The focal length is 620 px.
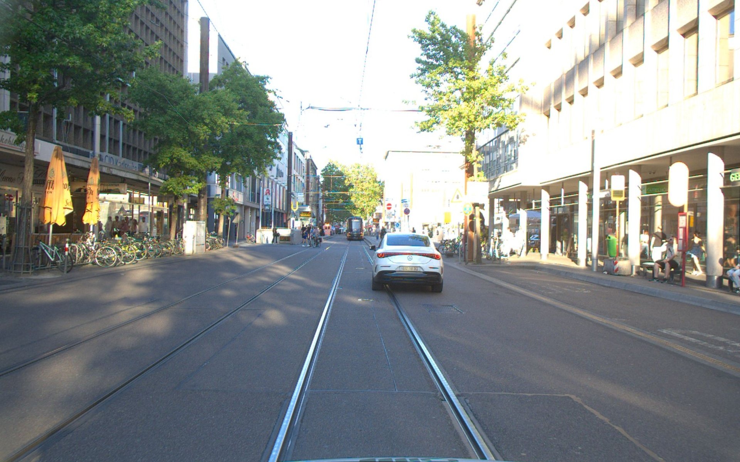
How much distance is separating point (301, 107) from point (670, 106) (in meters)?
20.3

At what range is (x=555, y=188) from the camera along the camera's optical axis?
35.9m

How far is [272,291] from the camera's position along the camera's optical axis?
50.7ft

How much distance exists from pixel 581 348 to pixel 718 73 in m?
12.6

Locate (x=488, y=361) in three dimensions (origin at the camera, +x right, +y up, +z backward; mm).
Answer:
(1347, -1539, -7467)

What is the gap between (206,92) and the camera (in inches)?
1384

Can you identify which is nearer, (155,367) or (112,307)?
(155,367)

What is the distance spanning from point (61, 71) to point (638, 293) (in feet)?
53.0

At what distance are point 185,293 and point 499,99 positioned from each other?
2114 cm

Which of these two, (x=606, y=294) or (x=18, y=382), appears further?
(x=606, y=294)

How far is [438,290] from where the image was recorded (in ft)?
51.2

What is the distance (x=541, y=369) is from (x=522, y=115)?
24476mm

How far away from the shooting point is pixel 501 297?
15.1m

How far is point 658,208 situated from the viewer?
27.9 m

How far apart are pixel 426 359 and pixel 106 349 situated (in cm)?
407

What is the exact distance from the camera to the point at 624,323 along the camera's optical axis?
11.5 metres

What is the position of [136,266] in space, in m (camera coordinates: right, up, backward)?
(-8.47, -1.33, -21.97)

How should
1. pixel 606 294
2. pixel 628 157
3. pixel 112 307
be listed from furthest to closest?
pixel 628 157, pixel 606 294, pixel 112 307

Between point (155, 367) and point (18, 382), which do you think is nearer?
point (18, 382)

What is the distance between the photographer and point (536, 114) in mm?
33168

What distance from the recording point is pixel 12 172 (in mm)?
23541

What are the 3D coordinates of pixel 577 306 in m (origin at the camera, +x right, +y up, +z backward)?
(4.56, -1.71, -14.05)

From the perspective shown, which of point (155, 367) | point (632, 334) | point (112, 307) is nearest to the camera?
point (155, 367)
